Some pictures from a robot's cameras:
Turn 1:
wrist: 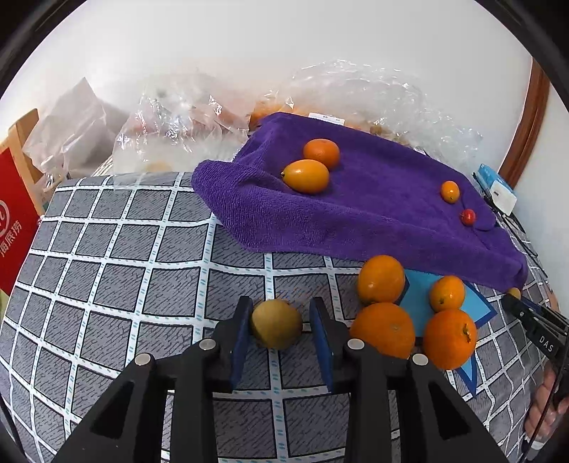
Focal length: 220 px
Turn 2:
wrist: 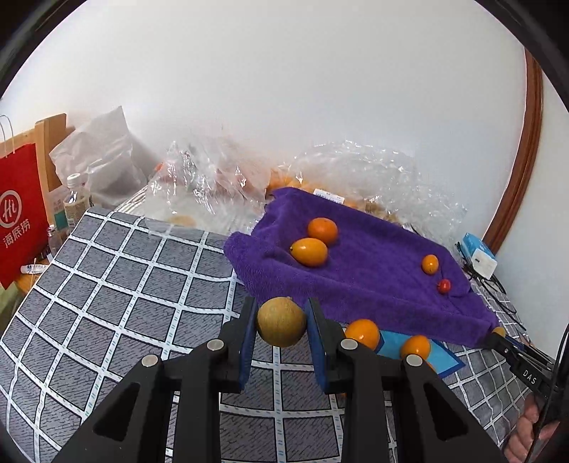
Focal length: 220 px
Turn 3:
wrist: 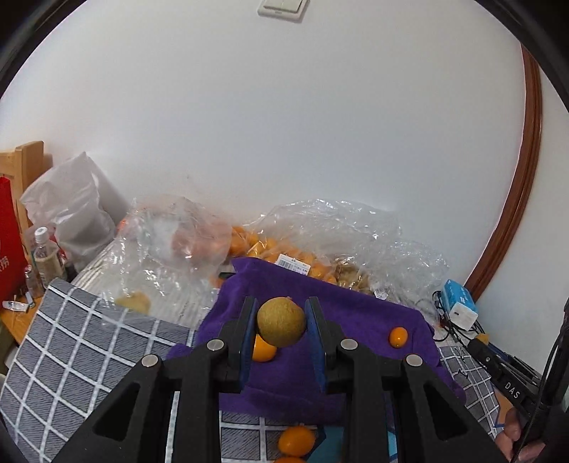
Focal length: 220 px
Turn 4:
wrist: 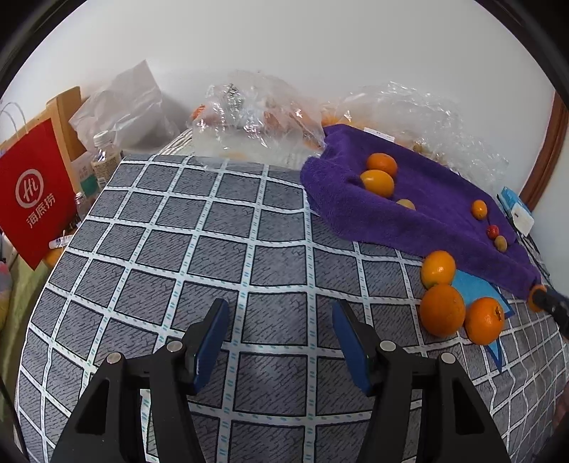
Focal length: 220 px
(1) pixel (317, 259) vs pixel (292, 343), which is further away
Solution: I think pixel (317, 259).
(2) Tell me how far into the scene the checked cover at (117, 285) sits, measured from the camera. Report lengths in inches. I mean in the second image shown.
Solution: Roughly 6.2 inches from the viewpoint.
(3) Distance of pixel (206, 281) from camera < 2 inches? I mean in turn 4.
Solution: no
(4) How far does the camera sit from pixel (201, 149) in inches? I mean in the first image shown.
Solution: The camera is 8.5 inches from pixel (201, 149).
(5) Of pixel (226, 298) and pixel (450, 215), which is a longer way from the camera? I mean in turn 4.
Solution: Pixel (450, 215).
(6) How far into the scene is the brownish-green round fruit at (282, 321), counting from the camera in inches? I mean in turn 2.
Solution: It's roughly 3.9 inches from the lens.
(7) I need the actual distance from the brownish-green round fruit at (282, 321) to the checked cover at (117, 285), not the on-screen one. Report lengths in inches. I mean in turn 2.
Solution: 6.3 inches
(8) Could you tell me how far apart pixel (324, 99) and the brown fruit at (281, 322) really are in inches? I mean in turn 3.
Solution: roughly 15.7 inches
